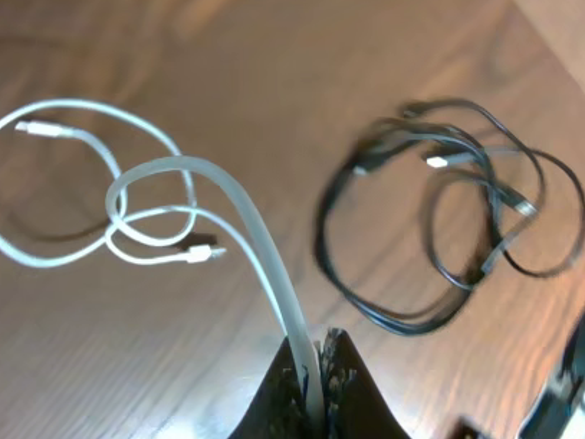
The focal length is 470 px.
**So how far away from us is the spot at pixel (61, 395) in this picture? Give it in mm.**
301mm

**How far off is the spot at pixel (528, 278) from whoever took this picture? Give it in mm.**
438mm

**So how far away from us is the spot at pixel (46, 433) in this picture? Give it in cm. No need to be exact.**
30cm

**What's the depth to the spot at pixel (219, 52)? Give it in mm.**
343mm

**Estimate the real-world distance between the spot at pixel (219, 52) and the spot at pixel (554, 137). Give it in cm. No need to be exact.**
34cm

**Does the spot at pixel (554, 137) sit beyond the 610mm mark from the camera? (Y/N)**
N

